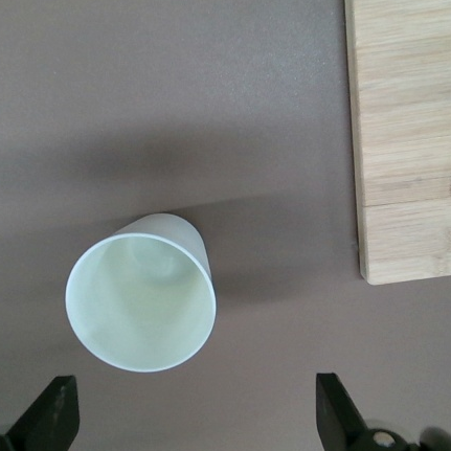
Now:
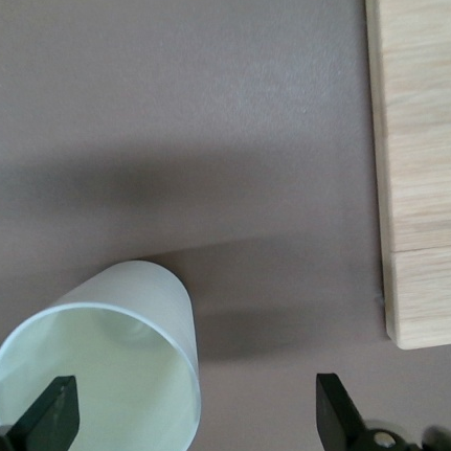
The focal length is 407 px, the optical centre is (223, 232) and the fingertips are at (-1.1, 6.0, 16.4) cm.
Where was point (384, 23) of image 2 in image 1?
[357, 25]
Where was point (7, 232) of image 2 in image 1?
[58, 191]
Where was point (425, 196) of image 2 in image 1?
[389, 162]
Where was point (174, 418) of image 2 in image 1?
[195, 326]
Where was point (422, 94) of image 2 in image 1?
[387, 81]
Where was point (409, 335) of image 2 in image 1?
[377, 273]
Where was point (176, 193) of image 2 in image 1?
[194, 160]
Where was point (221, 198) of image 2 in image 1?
[229, 164]
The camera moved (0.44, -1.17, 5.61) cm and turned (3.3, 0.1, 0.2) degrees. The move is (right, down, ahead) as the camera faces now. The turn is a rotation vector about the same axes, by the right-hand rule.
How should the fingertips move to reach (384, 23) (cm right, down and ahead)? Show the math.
In image 1: (357, 25)
Lens distortion: small
Without the rotation = (357, 25) rotated by (-3.3, -0.1, -0.2) degrees = (352, 53)
Disparity in x = 352 - 384 = -32 px
Pixels from centre = 352 - 223 = 129 px
Depth = (focal length * move right - pixels from centre * move ahead) / disparity = (407 * 0.44 - 129 * 5.61) / (-32) = (179.08 - 723.69) / (-32) = -544.61 / (-32) = 17.0 cm
Right of the camera: about 6.8 cm
Down from the camera: about -8.9 cm
Offset = (right, down, depth) - fingertips = (6.8, -8.9, 17.0) - (-1.1, 6.0, 16.4) = (7.9, -14.9, 0.6) cm
Between the fingers? no
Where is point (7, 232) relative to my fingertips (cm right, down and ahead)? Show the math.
In image 1: (58, 191)
Lens distortion: small
Without the rotation = (58, 191) rotated by (-3.3, -0.1, -0.2) degrees = (58, 215)
Disparity in x = 58 - 7 = 51 px
Pixels from centre = 58 - 223 = -165 px
Depth = (focal length * move right - pixels from centre * move ahead) / disparity = (407 * 0.44 - (-165) * 5.61) / 51 = (179.08 - (-925.65)) / 51 = 1104.73 / 51 = 21.7 cm
Right of the camera = (x - centre x) * depth / focal length = (7 - 223) * 21.7 / 407 = -11.5 cm
Down from the camera = (y - centre y) * depth / focal length = (232 - 232) * 21.7 / 407 = 0.0 cm
Offset = (right, down, depth) - fingertips = (-11.5, 0.0, 21.7) - (-1.1, 6.0, 16.4) = (-10.4, -6.0, 5.3) cm
Between the fingers? no
